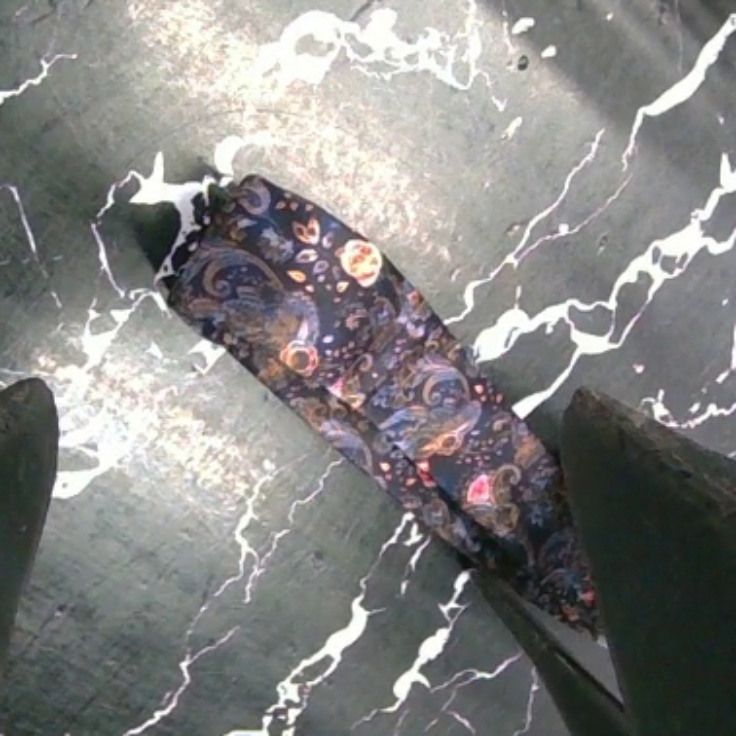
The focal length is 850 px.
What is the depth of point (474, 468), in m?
0.258
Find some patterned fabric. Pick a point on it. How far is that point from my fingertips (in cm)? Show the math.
Where the fingertips would meet: pixel (306, 404), depth ≈ 14.9 cm
Patterned fabric: pixel (291, 294), depth ≈ 20.9 cm
Ahead = object depth - fingertip depth = 20.9 - 14.9 = 6.0 cm
Right of the fingertips ≈ -0.5 cm
Down from the fingertips ≈ -2.0 cm
Total distance = √(ahead² + right² + down²) = √(6.0² + (-0.5)² + (-2.0)²) = 6.3 cm
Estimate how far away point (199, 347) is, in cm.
23.2
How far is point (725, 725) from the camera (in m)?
0.090
